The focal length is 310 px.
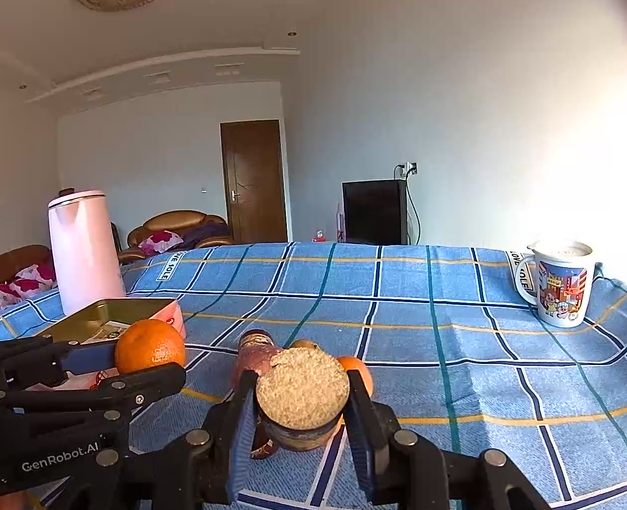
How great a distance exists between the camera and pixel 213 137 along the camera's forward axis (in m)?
4.144

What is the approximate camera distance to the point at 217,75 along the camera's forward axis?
12.149ft

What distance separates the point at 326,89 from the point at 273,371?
10.377 feet

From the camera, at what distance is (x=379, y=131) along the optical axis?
2.017 m

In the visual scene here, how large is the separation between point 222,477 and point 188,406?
17.8cm

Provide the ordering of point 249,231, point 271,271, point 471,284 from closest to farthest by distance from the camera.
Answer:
point 471,284
point 271,271
point 249,231

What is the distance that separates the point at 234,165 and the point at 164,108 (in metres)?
1.440

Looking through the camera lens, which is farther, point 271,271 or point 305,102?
point 305,102

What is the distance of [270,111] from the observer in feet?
14.333

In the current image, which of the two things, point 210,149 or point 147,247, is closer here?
point 147,247

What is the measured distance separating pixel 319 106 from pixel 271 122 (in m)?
1.650

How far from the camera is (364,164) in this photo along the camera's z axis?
2313 millimetres

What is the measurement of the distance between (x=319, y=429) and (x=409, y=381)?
16.2 centimetres

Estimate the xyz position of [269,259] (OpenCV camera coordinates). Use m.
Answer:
(-0.074, 0.007, 0.512)

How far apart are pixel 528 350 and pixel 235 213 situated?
448.8 centimetres

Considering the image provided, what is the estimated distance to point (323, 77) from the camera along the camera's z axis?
108.92 inches

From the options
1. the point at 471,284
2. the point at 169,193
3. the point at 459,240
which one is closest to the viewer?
the point at 471,284

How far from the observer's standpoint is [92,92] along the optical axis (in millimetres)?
2978

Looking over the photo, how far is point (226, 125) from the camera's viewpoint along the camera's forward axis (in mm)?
4197

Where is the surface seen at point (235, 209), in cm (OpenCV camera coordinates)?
(-114.8, -70.4, 445.7)

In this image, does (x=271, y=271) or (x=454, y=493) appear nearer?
(x=454, y=493)

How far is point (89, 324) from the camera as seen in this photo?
1.079 feet

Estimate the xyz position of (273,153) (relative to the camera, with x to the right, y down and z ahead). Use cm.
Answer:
(-59.8, -157.5, 451.0)
